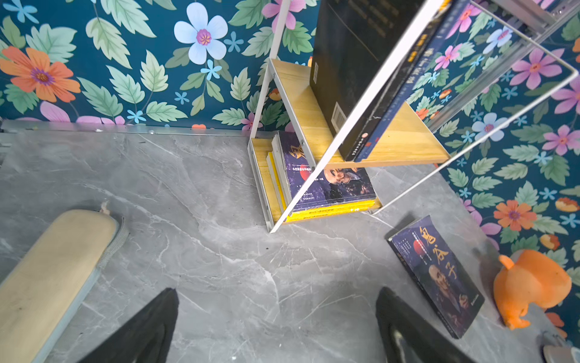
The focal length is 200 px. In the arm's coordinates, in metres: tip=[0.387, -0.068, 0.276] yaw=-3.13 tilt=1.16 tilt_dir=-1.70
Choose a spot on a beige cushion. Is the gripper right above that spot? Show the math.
Beige cushion: pixel (41, 288)
Where the gripper would land: (218, 339)
Gap right in the image ≈ -0.206 m
Gap up in the image ≈ 0.039 m
Image right, in the arm's axes = (cos(yaw), sin(yaw)) = (cos(-3.13), sin(-3.13)) = (-1.000, -0.012)
Image up, in the arm's axes = (-sin(yaw), cos(yaw)) = (0.012, -1.000)
Move = gap right × image right + gap up × image up = -0.206 × (-1.000, -0.012) + 0.039 × (0.012, -1.000) = (0.206, -0.037) m
Goal = tip + move = (0.387, -0.068) + (0.206, -0.037) = (0.593, -0.105) m
Length of the move = √(0.206² + (-0.037)²) = 0.209 m
Lined up (within 0.02 m)? 0.209 ≥ 0.02, so no
